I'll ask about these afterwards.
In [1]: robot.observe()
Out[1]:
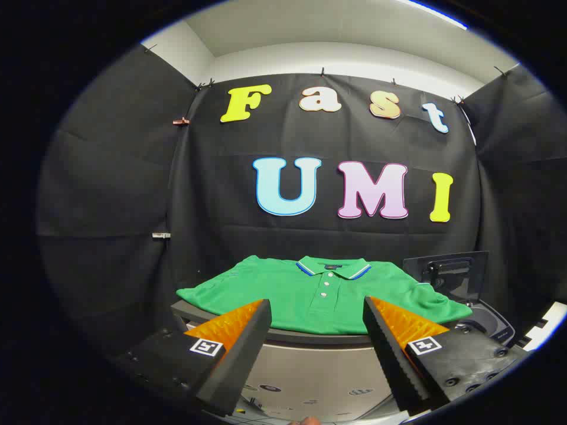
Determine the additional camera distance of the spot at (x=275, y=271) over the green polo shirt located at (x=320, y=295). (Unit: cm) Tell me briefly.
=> Roughly 11.6 centimeters farther from the camera.
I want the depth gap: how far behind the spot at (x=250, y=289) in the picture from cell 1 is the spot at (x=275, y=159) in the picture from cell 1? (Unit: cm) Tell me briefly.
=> Something like 64.4 centimeters.
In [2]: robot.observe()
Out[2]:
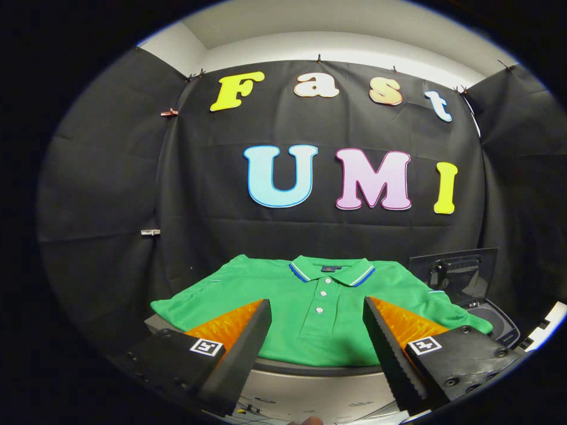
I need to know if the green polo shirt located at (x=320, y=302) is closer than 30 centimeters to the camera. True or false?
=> True
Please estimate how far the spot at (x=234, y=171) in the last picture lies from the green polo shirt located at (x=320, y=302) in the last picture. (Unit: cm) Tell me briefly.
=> About 78.2 centimeters, straight-line.
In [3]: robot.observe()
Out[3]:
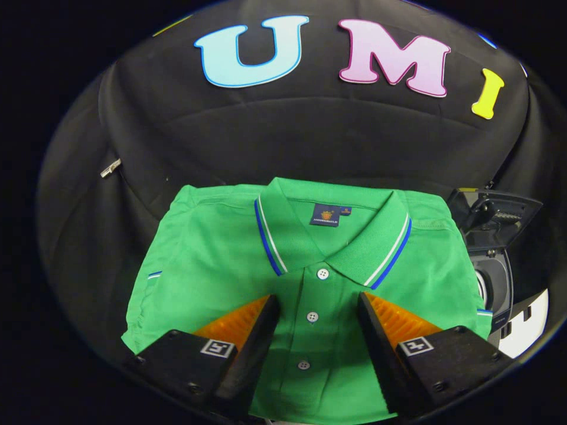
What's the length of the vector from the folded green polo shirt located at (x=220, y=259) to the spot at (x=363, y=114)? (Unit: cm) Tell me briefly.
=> About 59.8 centimeters, straight-line.
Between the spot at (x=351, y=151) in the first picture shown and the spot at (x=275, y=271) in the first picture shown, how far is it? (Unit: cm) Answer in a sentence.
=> It comes to 79.1 centimeters.
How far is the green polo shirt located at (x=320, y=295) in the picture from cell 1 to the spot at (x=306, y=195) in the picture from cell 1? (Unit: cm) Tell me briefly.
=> Best guess: 68.9 centimeters.
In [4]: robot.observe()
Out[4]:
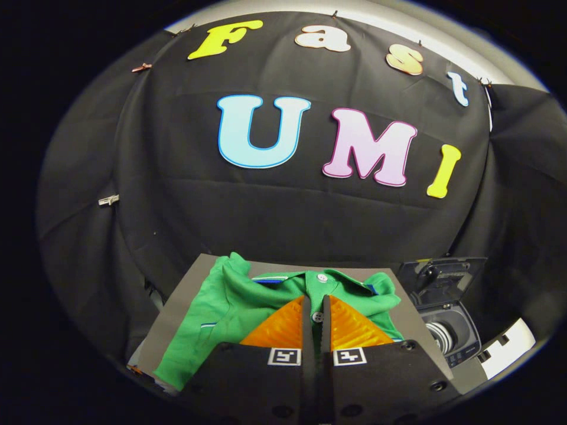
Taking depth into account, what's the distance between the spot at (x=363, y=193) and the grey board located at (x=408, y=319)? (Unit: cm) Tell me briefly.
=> Around 60.2 centimeters.
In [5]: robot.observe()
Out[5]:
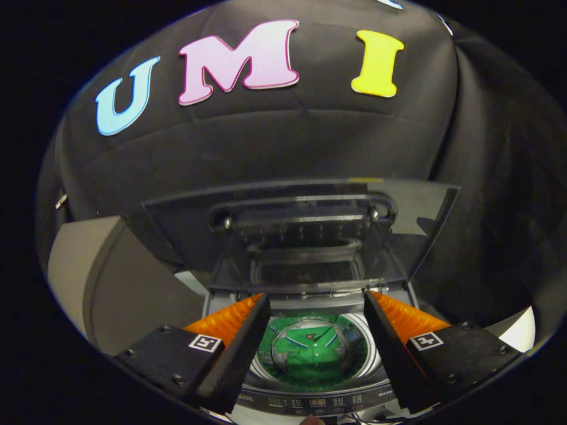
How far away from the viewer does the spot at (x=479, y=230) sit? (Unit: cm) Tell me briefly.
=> Looks like 39.9 centimeters.
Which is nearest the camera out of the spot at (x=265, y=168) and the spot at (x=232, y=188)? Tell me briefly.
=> The spot at (x=232, y=188).
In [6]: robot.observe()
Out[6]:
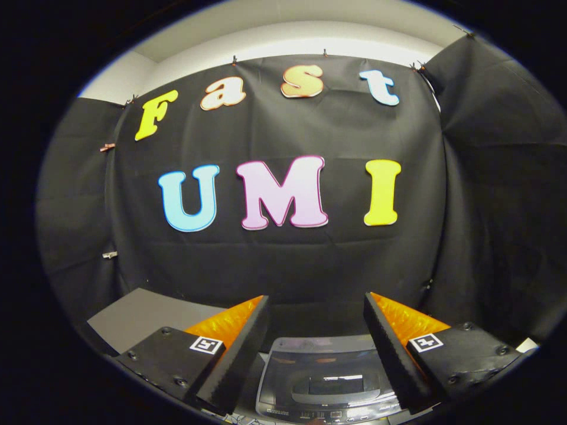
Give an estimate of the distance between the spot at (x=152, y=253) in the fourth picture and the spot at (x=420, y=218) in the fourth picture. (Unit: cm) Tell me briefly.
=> roughly 133.8 centimeters
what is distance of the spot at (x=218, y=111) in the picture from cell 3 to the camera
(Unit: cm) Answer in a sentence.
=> It's roughly 51.5 centimeters from the lens.
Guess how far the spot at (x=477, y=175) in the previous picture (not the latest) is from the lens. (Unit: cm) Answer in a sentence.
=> It's about 38.1 centimeters away.
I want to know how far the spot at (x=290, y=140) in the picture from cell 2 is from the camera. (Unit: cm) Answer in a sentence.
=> The depth is 83.3 centimeters.
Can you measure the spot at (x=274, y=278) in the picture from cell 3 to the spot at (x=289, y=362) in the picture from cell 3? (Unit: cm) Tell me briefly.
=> 8.0 centimeters or so.
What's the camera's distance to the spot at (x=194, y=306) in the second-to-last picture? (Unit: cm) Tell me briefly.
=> Roughly 31.9 centimeters from the viewpoint.
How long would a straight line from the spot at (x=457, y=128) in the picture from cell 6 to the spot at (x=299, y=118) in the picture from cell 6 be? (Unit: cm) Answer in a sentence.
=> It comes to 72.8 centimeters.
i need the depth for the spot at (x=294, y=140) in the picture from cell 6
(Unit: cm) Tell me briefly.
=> 73.6 centimeters.
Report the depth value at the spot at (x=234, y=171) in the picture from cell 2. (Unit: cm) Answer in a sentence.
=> It's 86.4 centimeters away.
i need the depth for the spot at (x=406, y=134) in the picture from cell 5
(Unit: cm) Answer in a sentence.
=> Its depth is about 50.3 centimeters.
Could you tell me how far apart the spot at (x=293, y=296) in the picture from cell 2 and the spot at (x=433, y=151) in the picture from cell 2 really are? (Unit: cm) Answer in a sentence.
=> They're about 103.1 centimeters apart.
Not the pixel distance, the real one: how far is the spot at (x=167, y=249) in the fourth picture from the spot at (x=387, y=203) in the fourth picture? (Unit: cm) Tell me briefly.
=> Around 105.4 centimeters.
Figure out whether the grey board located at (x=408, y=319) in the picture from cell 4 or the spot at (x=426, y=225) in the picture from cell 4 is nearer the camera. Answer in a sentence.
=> It's the grey board located at (x=408, y=319) in the picture from cell 4.
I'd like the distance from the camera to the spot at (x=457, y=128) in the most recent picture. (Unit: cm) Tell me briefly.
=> Maybe 51.8 centimeters.
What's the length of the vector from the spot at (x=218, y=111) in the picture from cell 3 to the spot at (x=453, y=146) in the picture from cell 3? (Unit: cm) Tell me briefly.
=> Best guess: 85.9 centimeters.
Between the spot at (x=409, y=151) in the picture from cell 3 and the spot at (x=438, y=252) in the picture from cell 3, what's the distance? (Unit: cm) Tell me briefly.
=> Around 59.9 centimeters, point to point.
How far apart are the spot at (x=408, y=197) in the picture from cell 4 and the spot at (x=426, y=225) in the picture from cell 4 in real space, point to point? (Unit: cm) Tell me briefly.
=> Looks like 21.6 centimeters.
